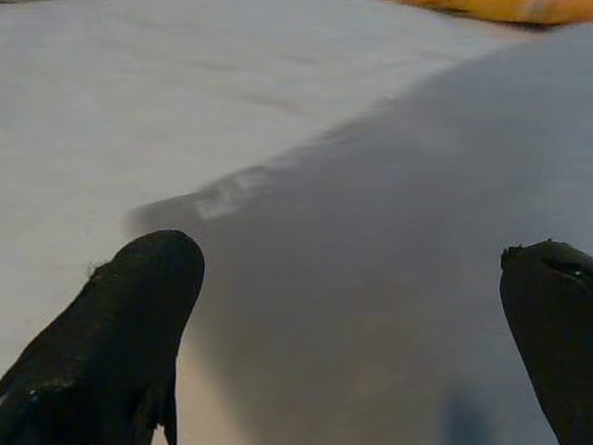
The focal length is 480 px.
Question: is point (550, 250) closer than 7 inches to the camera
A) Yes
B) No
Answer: A)

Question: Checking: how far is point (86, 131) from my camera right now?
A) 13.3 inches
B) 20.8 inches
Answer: B)

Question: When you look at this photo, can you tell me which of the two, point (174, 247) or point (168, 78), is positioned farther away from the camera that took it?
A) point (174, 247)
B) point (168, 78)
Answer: B)

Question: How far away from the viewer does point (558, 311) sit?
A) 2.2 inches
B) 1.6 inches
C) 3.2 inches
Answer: C)

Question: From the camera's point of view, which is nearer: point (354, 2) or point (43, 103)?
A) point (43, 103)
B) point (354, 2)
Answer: A)

